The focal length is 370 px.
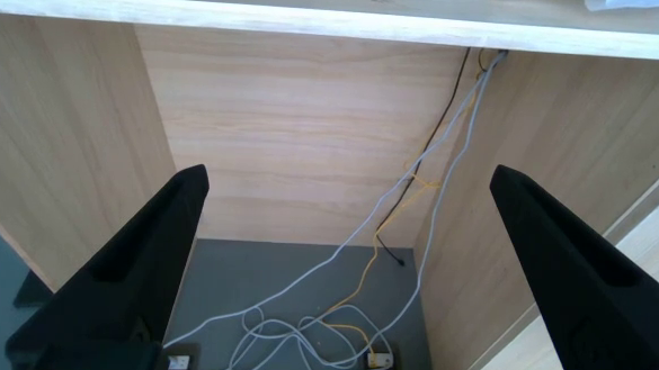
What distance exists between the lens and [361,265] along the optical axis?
1.280 metres

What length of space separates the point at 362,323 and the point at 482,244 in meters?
0.491

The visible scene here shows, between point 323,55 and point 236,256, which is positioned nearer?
point 323,55

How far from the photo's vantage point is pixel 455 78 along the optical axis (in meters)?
0.876

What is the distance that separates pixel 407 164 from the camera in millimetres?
1068

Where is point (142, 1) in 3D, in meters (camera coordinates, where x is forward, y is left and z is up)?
(0.195, 0.096, 0.094)

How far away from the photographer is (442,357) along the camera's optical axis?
1027 mm

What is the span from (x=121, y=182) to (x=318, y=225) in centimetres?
63.6

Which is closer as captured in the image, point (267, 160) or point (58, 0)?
point (58, 0)

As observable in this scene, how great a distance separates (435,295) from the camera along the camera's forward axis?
1.096 metres

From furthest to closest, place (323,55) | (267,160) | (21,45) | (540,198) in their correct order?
(267,160)
(323,55)
(21,45)
(540,198)

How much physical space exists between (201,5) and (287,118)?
0.771 metres

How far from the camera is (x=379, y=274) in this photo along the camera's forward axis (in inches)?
49.64

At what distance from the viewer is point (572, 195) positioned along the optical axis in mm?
585

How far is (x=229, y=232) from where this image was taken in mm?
1293

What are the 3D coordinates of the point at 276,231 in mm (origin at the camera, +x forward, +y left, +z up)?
(1285, 178, -159)

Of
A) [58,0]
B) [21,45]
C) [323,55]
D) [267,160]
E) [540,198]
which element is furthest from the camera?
[267,160]

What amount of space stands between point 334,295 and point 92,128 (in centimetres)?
82.8

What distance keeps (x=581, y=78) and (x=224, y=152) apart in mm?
815

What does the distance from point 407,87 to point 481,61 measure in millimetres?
166

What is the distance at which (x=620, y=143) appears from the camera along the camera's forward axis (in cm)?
50.7

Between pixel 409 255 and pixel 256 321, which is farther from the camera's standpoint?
pixel 409 255

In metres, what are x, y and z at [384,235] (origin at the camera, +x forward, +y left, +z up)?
(1.286, -0.190, -0.174)
